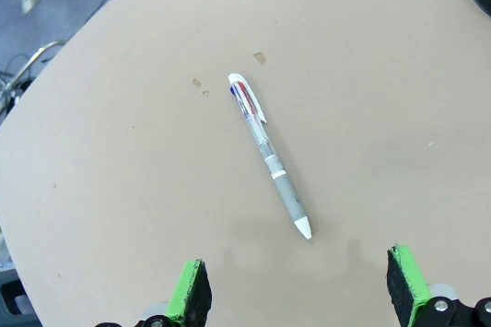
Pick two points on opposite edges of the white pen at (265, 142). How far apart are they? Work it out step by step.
Actual size ≈ 14.1 cm
Endpoints: (234, 74), (310, 238)
Size in the image = √((310 − 234)² + (238 − 74)²) = 181 px
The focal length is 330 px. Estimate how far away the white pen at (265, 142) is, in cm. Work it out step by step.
Depth = focal length × actual size / size in the image = 330 × 14.1 / 181 = 25.7 cm
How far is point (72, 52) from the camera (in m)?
0.306
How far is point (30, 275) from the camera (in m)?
0.291
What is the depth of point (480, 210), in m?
0.224
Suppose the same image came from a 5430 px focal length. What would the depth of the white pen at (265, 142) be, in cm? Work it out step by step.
Depth = focal length × actual size / size in the image = 5430 × 14.1 / 181 = 423.0 cm
